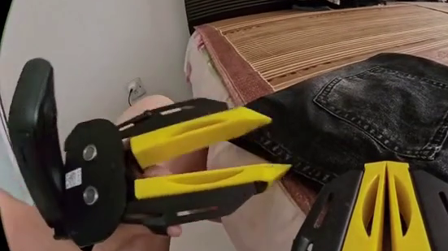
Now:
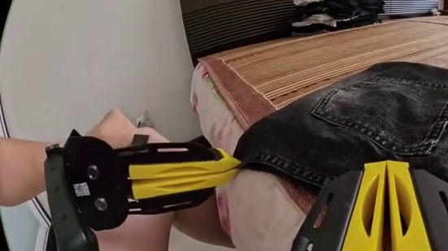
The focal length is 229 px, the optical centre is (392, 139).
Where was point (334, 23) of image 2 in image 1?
[338, 1]
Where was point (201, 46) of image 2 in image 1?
[199, 13]
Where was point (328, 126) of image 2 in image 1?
[330, 118]
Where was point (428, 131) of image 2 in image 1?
[432, 134]
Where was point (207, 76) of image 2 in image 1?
[203, 47]
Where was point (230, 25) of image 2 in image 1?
out of view
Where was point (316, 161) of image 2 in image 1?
[317, 157]
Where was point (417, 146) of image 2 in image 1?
[420, 150]
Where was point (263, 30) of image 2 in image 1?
[263, 1]
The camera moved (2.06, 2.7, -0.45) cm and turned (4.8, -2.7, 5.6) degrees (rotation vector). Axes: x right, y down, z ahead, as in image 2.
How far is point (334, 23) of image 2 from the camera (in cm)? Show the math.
Same point in image 1: (338, 1)
Lens distortion: too large to triangulate
Estimated depth ~ 124.7 cm
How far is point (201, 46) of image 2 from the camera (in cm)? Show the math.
Same point in image 1: (199, 13)
Lens distortion: too large to triangulate
Estimated depth ~ 109.8 cm
